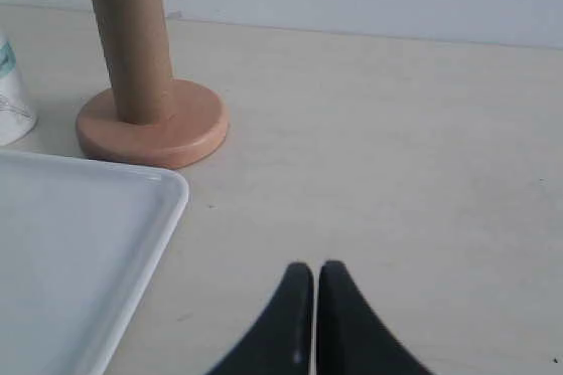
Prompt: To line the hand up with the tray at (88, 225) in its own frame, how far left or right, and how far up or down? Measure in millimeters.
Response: 161 millimeters to the left; 91 millimeters down

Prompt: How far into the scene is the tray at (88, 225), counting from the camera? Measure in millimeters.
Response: roughly 353 millimeters

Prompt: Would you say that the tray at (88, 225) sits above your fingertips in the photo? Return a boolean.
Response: true

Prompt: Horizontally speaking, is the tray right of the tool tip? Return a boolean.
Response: false

